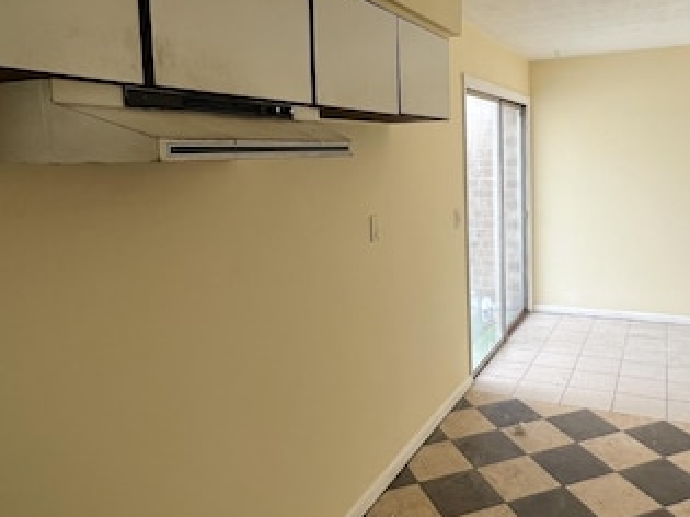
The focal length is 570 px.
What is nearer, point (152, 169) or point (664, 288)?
point (152, 169)

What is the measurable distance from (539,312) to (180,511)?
4.59m

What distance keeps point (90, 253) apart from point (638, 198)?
4.90 metres

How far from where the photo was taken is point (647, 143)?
4856 millimetres

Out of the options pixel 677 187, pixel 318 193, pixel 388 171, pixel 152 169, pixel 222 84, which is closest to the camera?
pixel 222 84

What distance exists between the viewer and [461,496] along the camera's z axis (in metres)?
2.76

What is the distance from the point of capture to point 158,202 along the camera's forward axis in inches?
63.6

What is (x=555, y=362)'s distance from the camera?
434 centimetres

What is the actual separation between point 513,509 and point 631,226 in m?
3.43

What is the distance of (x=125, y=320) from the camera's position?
61.1 inches

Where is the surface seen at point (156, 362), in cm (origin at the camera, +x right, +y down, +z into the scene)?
(-49, 27, 164)

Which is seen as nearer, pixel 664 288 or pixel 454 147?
pixel 454 147

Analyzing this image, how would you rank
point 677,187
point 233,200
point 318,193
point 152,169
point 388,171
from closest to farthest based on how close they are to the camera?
point 152,169
point 233,200
point 318,193
point 388,171
point 677,187

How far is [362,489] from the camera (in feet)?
8.89

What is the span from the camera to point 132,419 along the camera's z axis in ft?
5.21

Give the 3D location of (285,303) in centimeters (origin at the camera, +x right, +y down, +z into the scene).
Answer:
(-20, 15, 213)

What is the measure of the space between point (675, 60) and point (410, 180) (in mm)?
3327

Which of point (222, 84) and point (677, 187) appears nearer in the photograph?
point (222, 84)

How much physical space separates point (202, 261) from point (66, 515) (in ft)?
2.30

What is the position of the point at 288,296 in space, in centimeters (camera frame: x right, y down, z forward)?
(-19, 13, 214)

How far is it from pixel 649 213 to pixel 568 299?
1.14m

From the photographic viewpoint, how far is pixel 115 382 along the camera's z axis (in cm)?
153

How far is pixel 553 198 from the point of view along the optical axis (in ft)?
17.7
